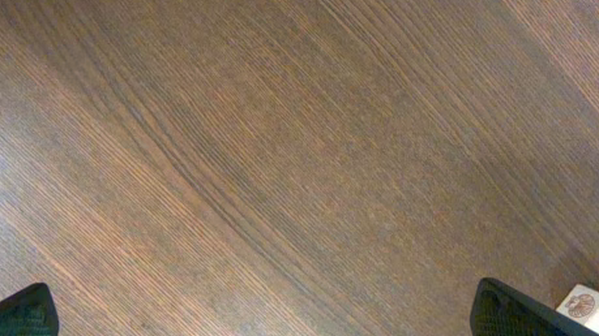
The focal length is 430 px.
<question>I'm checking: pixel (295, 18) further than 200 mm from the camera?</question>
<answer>yep</answer>
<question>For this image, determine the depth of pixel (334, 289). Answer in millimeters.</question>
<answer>approximately 328 mm</answer>
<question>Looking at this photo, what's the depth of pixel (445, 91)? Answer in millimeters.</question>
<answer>approximately 330 mm</answer>
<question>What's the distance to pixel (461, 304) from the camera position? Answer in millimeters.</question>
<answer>approximately 346 mm</answer>
